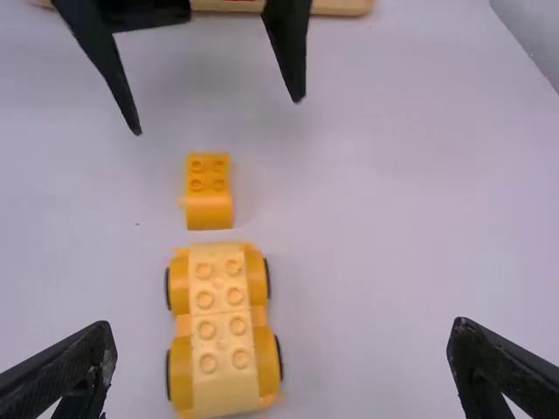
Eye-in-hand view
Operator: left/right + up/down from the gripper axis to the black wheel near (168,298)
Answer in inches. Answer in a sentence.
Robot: To line the gripper up with the black wheel near (168,298) in its own frame, it should move 2.7 inches left and 2.4 inches down.
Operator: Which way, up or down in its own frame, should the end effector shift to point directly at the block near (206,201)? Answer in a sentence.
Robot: For pointing at the block near (206,201), the required vertical shift in the gripper's own frame is down.
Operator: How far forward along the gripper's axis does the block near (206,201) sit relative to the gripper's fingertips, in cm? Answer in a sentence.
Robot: Ignoring sideways offset, the block near (206,201) is ahead of the fingertips along the tool axis by 14.2 centimeters.
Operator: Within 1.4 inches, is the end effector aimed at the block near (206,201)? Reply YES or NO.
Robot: NO
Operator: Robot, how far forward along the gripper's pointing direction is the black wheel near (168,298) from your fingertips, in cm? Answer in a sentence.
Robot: Only counting the approach direction, the black wheel near (168,298) is forward of the fingertip plane by 9.1 centimeters.
